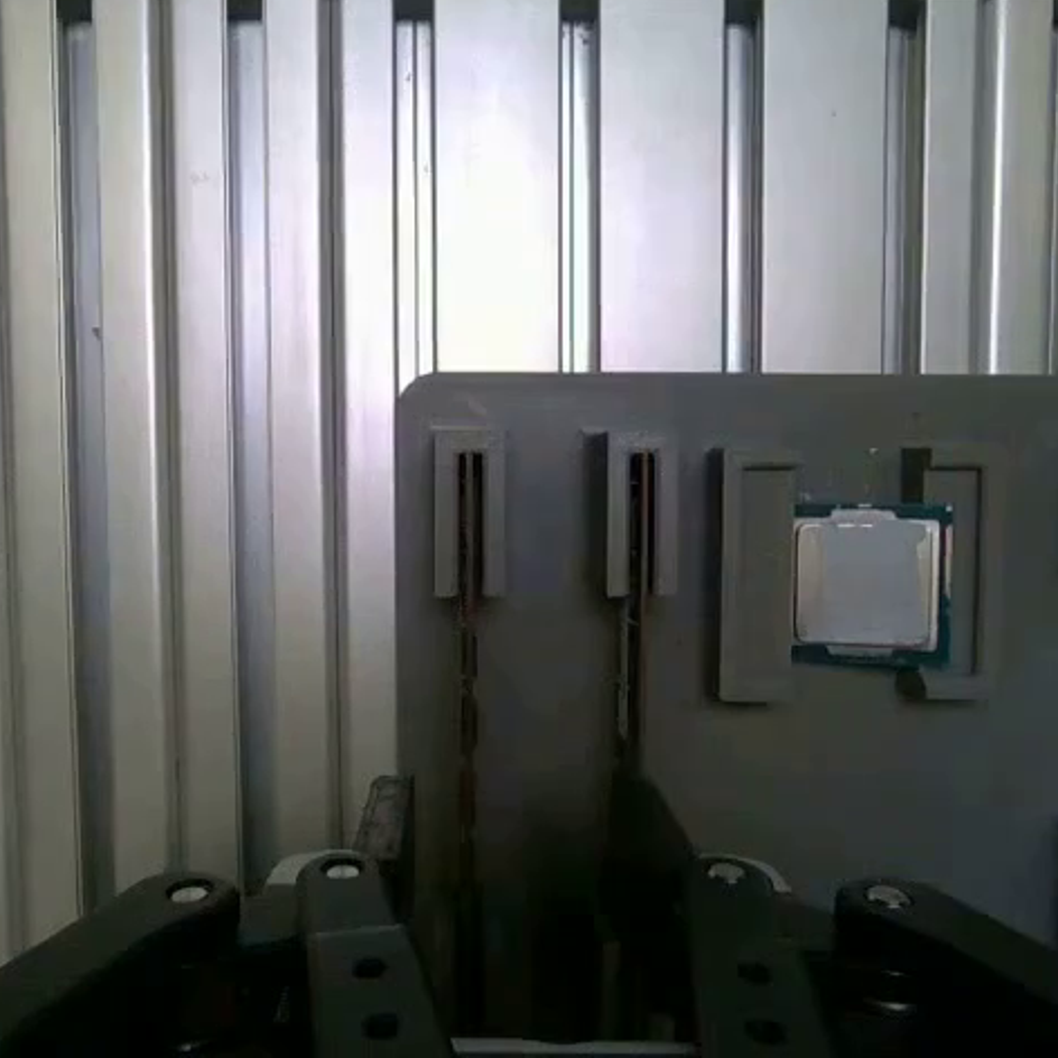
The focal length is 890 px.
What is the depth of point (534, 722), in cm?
20.8
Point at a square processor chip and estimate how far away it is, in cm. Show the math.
Position in the image: (870, 563)
Edge pixels: (873, 505), (873, 664)
Apparent size = 664 − 505 = 159 px
Physical size ≈ 3.7 cm
Distance from the camera = focal length × physical size / apparent size = 890 × 3.7 / 159 = 20.7 cm
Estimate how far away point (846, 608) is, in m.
0.201
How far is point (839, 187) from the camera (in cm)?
21.1
